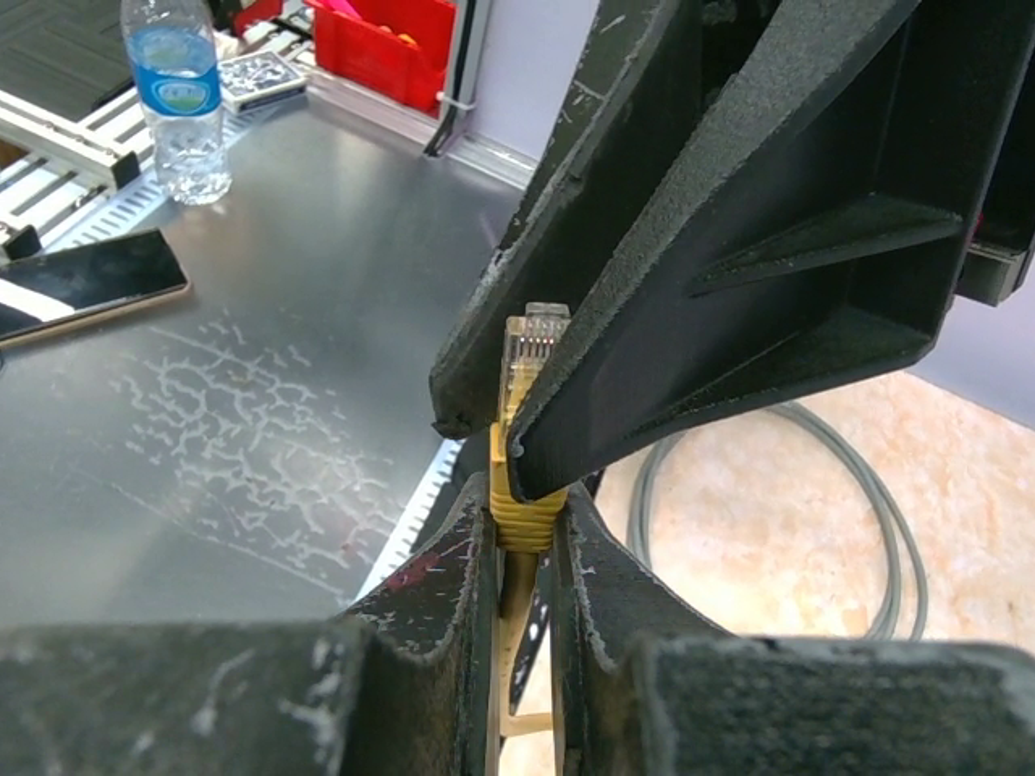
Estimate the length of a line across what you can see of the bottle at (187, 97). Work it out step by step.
Real size ≈ 6.0 cm
Endpoints: (143, 105), (220, 92)
Size in the image = √((220 − 143)² + (105 − 92)²) = 78 px
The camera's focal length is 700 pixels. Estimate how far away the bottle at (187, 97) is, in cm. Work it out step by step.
Distance = focal length × real size / size in the image = 700 × 6.0 / 78 = 53.8 cm
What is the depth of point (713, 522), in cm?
60.5
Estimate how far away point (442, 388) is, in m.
0.119
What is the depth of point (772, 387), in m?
0.112
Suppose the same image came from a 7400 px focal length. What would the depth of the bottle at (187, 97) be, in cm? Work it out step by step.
Distance = focal length × real size / size in the image = 7400 × 6.0 / 78 = 569.2 cm
